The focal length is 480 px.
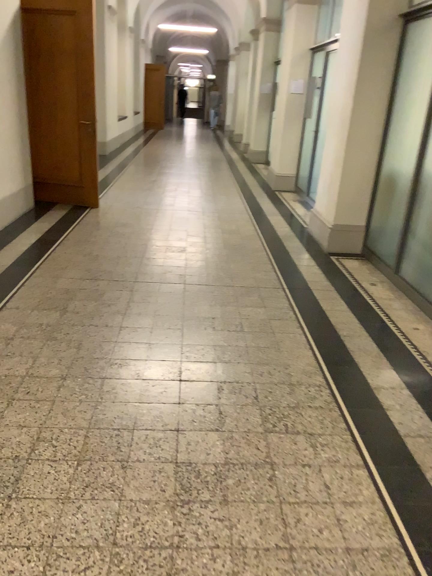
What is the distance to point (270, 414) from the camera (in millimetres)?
2338

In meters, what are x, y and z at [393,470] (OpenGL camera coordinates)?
(0.75, -0.78, -2.03)

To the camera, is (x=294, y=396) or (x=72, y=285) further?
(x=72, y=285)

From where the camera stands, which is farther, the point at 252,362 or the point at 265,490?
the point at 252,362

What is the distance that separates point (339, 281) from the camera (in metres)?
4.13

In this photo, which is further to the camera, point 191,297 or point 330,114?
point 330,114

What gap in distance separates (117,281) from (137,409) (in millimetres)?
1658

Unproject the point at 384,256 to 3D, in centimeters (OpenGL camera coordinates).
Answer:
(154, 27, -439)

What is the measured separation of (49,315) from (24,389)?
0.86 metres

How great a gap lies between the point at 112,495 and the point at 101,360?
3.27ft

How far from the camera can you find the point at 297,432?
7.29ft

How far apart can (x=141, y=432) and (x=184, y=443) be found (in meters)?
0.20

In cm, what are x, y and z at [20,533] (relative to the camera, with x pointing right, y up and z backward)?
(-67, -84, -163)

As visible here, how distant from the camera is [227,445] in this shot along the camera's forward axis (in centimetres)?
211

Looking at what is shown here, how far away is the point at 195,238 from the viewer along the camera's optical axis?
4969mm

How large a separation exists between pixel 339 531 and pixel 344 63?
13.9 feet

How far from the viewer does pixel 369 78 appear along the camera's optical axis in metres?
4.41

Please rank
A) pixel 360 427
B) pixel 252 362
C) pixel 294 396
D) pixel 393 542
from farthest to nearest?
pixel 252 362
pixel 294 396
pixel 360 427
pixel 393 542

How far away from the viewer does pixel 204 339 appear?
2.99 m

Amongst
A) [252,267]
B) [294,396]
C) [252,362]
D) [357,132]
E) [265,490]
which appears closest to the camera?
[265,490]

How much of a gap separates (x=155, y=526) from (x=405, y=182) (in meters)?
3.40

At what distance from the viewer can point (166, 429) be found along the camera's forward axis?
218 cm

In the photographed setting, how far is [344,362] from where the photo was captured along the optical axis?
2836 millimetres
